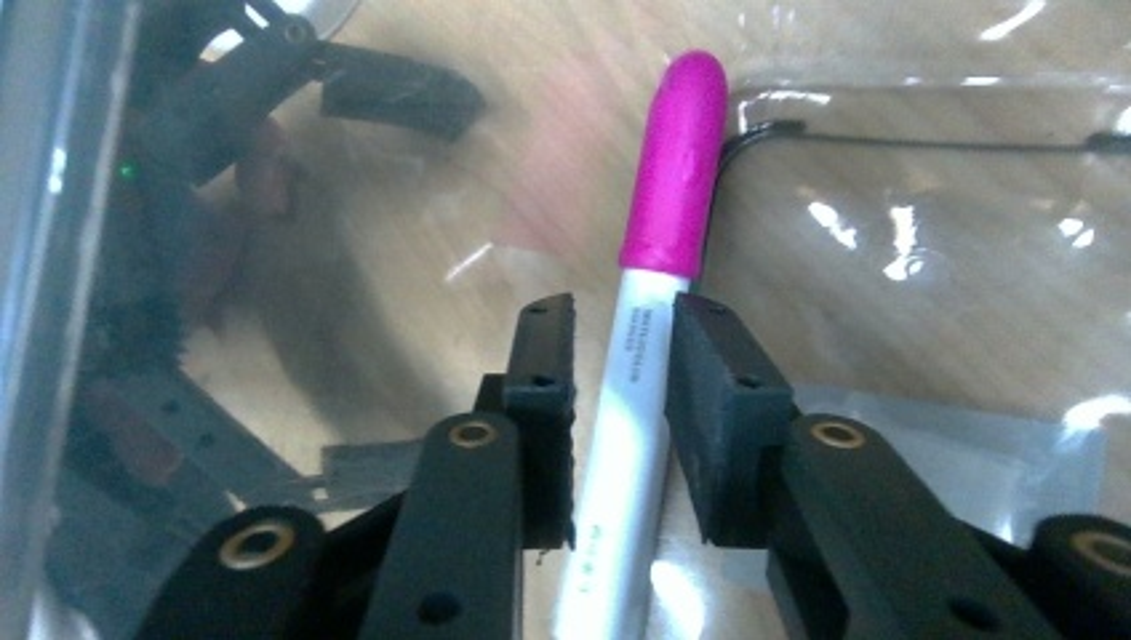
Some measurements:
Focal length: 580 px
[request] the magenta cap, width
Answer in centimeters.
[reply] approx. 1.7 cm
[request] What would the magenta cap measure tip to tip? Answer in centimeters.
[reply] approx. 5.3 cm
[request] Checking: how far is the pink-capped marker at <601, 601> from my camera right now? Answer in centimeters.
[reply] approx. 12.4 cm
